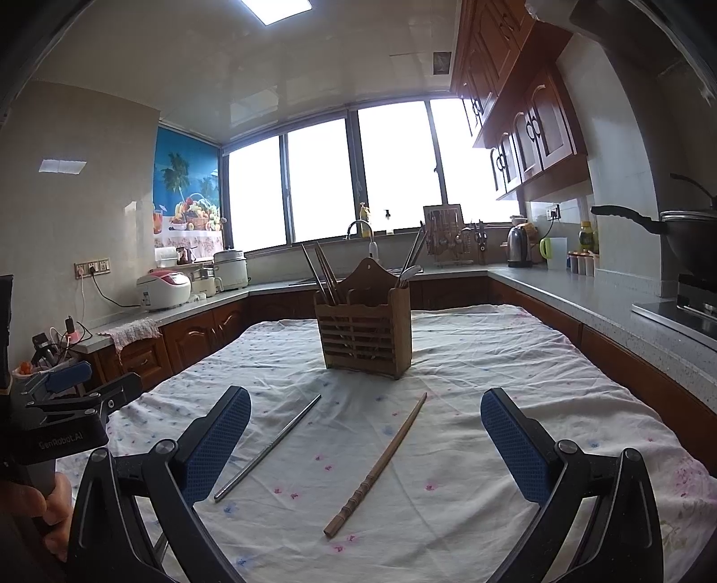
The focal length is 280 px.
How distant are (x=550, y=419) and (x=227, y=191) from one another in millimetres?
2749

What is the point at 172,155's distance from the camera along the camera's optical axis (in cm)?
152.0

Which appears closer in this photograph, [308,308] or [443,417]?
[443,417]

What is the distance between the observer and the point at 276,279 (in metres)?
2.169

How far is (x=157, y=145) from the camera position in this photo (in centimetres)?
133.6

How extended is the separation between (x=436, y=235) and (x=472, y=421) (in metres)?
1.641

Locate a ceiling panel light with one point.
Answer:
[277,9]

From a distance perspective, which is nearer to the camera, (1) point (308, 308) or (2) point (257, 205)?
(1) point (308, 308)

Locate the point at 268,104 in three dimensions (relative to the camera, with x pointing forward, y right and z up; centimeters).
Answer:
(164.4, -74.7, 159.2)

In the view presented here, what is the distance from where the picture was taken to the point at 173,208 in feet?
5.293

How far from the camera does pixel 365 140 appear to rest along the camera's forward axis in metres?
1.937

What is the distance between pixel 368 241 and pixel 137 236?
160.8 centimetres

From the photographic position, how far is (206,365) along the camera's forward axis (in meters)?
0.526

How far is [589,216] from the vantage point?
3.288 ft

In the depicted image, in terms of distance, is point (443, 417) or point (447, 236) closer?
point (443, 417)

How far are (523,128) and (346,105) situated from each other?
4.857 feet

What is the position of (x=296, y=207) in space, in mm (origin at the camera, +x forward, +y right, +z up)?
(2163, -559, 831)

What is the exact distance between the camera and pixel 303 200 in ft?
7.025
